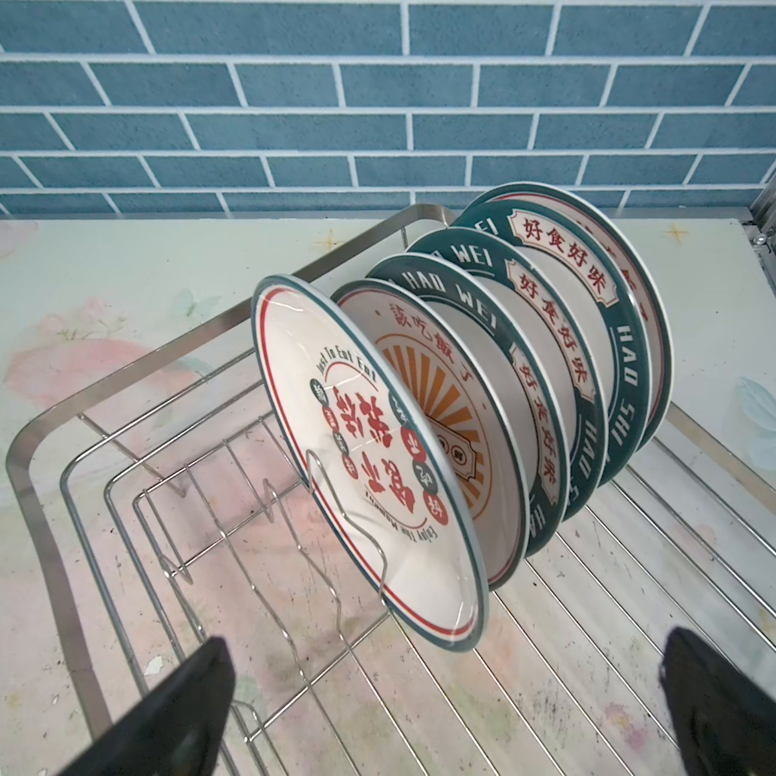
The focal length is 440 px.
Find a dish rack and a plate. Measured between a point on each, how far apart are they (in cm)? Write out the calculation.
Dish rack: at (183, 540), depth ~ 32.7 cm
Plate: at (382, 483), depth ~ 23.3 cm
Difference in the image plane ~ 17.1 cm
Depth difference = 32.7 - 23.3 = 9.4 cm
Total distance = sqrt(difference in the image plane**2 + depth difference**2) = sqrt(17.1**2 + 9.4**2) = 19.5 cm
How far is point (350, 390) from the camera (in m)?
0.206
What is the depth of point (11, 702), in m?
0.280
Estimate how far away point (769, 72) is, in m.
0.404
